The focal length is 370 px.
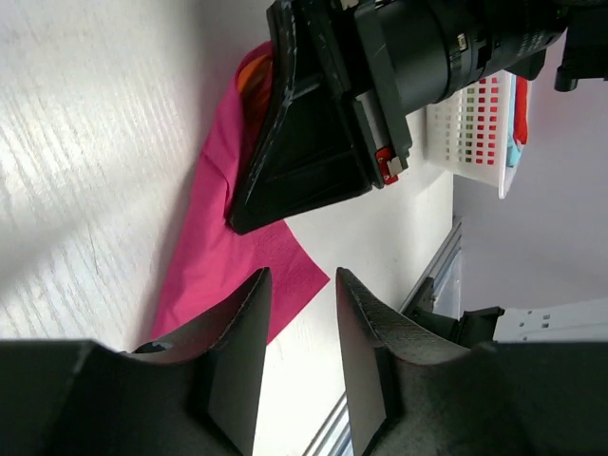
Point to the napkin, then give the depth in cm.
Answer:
[223, 257], 22.0 cm

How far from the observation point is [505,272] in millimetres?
737

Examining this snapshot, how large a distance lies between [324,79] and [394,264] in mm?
356

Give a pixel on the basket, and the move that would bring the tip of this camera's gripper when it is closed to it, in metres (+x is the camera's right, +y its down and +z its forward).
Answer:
[465, 133], offset (0.220, -0.141, 0.313)

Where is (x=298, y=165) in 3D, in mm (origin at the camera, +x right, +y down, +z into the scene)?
(4, -36, 198)

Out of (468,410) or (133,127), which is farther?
(133,127)

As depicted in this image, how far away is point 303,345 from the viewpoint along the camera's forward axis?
1.080 ft

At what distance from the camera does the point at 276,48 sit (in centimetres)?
17.0

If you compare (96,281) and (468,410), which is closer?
(468,410)

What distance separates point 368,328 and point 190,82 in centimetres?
16.8

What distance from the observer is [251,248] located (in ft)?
0.798

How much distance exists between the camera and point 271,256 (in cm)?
25.9

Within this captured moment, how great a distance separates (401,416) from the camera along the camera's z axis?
2.36 inches

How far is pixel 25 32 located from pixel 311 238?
222mm

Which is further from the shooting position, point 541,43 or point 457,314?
point 457,314

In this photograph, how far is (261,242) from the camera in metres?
0.250

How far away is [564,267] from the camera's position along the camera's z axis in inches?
26.23

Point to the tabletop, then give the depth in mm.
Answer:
(77, 142), 161 mm

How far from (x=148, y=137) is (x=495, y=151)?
40.8 cm

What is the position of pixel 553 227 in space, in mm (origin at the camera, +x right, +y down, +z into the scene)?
(467, -11, 652)
